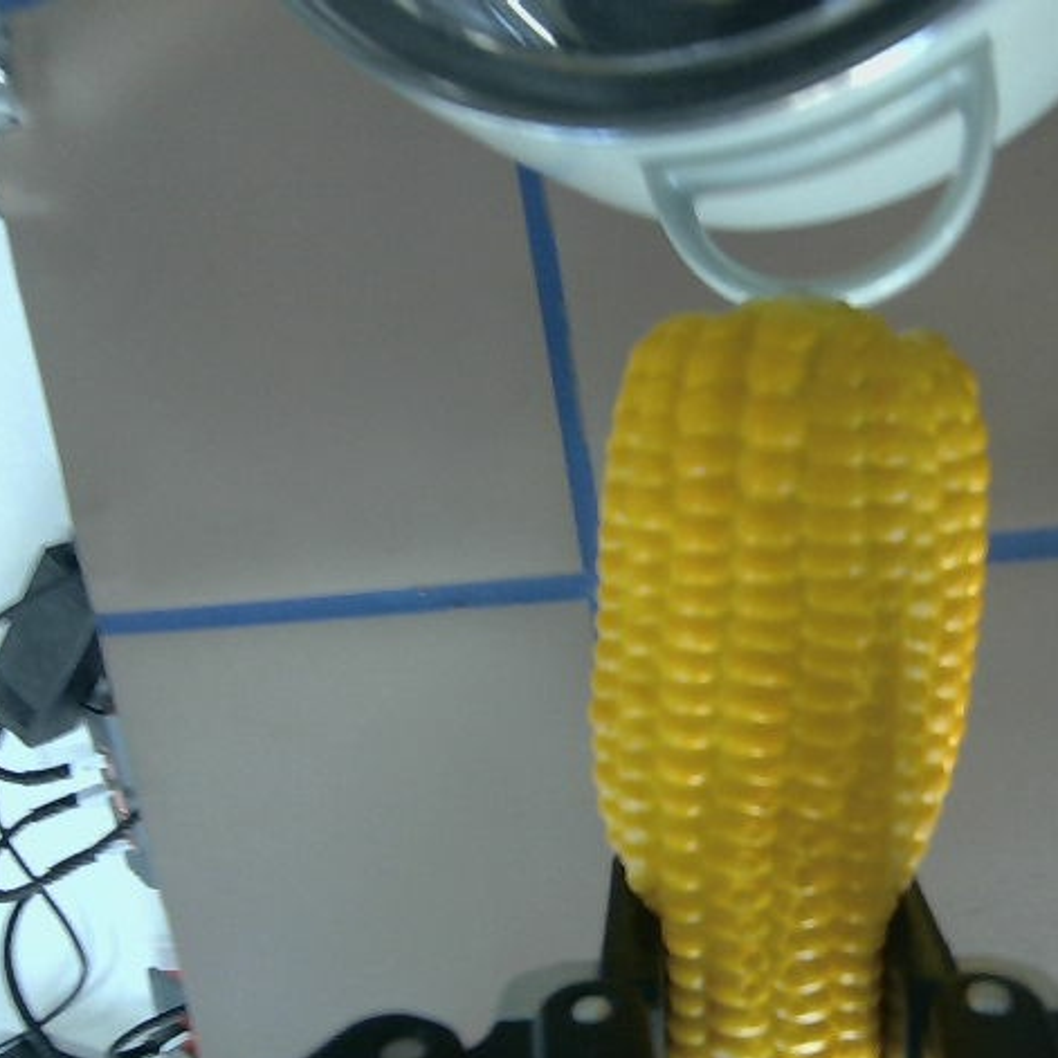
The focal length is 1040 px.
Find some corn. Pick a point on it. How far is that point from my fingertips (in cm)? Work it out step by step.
Where the fingertips would meet: pixel (755, 915), depth ~ 16.0 cm
Corn: pixel (796, 477), depth ~ 12.6 cm
Ahead = object depth - fingertip depth = 12.6 - 16.0 = -3.4 cm
Right of the fingertips ~ 0.2 cm
Down from the fingertips ~ -6.6 cm
Total distance = sqrt(ahead**2 + right**2 + down**2) = sqrt((-3.4)**2 + 0.2**2 + (-6.6)**2) = 7.4 cm
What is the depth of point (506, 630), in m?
0.374
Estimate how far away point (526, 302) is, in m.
0.349
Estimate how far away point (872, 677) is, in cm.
13.0
